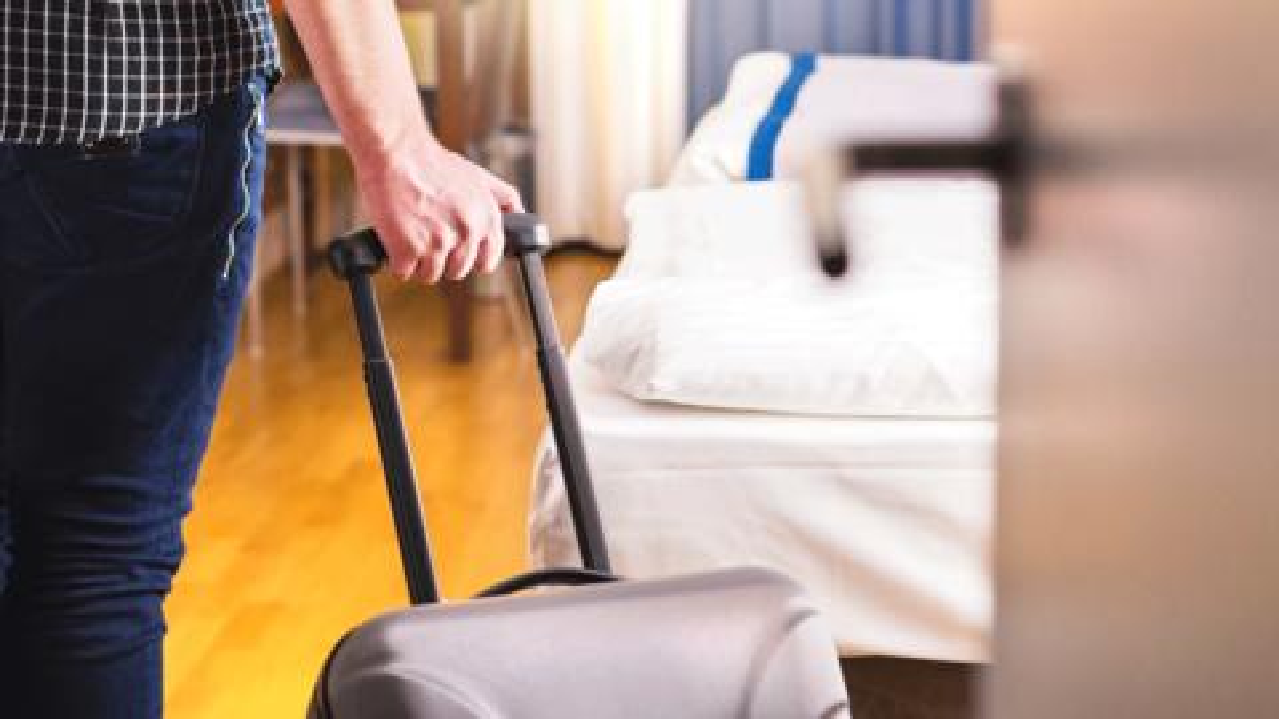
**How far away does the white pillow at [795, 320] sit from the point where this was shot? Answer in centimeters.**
471.7 cm

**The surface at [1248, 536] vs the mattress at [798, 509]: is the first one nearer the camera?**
yes

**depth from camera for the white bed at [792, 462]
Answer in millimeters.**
4553 mm

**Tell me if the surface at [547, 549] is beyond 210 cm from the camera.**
yes

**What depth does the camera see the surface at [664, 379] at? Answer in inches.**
181.6 in

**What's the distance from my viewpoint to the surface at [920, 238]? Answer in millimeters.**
5242 mm

